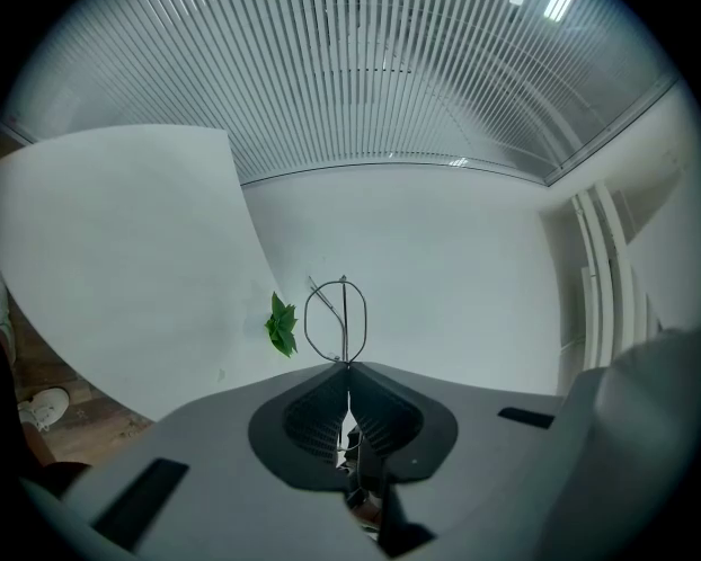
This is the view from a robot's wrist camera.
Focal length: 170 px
pixel 475,250 observed depth: 69.5 centimetres.
range pixel 399,294 to pixel 210,382: 70.6 centimetres.
camera range to pixel 308,305: 73.9 centimetres.
depth to pixel 238,265: 44.6 centimetres.
